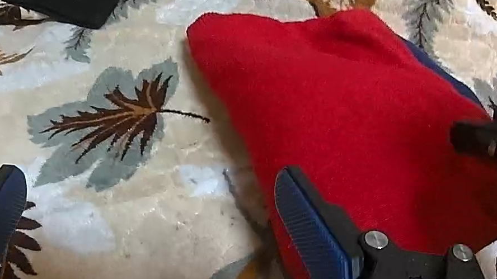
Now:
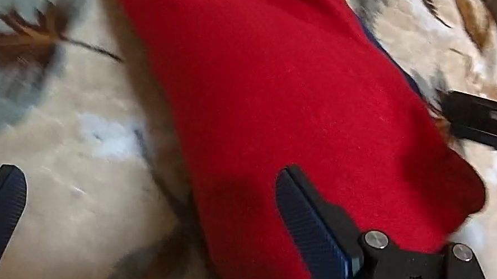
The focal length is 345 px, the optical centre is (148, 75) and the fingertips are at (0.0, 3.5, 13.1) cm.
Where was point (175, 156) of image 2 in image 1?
[255, 190]
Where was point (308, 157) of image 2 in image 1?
[356, 177]
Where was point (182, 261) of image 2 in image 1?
[264, 272]
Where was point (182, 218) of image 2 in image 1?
[264, 239]
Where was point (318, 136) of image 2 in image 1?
[365, 159]
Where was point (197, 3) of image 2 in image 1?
[262, 63]
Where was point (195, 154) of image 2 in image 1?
[266, 185]
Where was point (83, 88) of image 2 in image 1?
[180, 146]
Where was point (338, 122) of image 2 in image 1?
[384, 145]
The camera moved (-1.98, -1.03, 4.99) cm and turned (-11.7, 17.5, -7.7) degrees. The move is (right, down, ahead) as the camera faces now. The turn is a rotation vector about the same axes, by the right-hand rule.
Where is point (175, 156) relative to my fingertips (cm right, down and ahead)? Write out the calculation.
In image 1: (255, 190)
Lens distortion: too large to triangulate
Depth ≈ 19.5 cm
Right of the camera = (x - centre x) * depth / focal length = (175 - 148) * 19.5 / 345 = 1.5 cm
Down from the camera = (y - centre y) * depth / focal length = (156 - 75) * 19.5 / 345 = 4.6 cm
From the fingertips = (right, down, depth) - fingertips = (1.5, 4.6, 19.5) - (0.0, 3.5, 13.1) = (1.5, 1.1, 6.4) cm
Would closing now pinch that exact spot? no
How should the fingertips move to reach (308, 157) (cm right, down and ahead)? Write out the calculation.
In image 1: (356, 177)
Lens distortion: too large to triangulate
Depth ≈ 13.7 cm
Right of the camera ≈ 7.1 cm
Down from the camera ≈ 3.6 cm
From the fingertips = (right, down, depth) - fingertips = (7.1, 3.6, 13.7) - (0.0, 3.5, 13.1) = (7.1, 0.1, 0.6) cm
Would closing now pinch that exact spot? no
